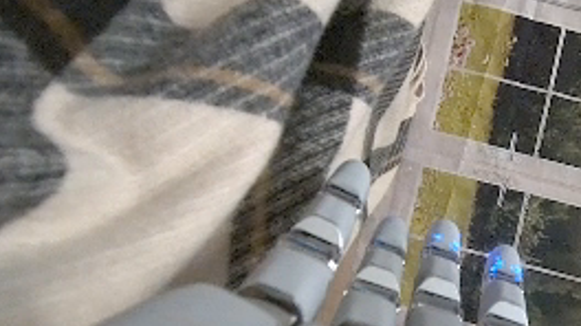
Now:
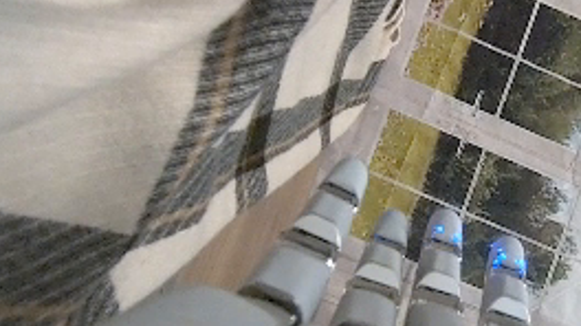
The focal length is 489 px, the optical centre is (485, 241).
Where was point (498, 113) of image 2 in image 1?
[536, 153]
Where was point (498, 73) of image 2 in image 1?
[531, 111]
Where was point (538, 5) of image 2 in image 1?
[564, 33]
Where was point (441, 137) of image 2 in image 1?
[479, 188]
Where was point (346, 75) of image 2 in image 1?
[376, 145]
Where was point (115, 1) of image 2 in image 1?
[123, 206]
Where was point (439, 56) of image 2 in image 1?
[467, 103]
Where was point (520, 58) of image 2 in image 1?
[552, 91]
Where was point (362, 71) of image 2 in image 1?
[391, 136]
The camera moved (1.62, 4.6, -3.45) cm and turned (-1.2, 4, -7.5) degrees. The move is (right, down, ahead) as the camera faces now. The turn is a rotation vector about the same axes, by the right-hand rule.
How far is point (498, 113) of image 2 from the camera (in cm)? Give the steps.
In image 1: (536, 153)
Lens distortion: small, but non-square pixels can throw off triangulation
Estimated depth: about 61.6 cm
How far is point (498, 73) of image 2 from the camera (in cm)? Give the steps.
In image 1: (531, 111)
Lens distortion: small, but non-square pixels can throw off triangulation
Estimated depth: about 61.7 cm
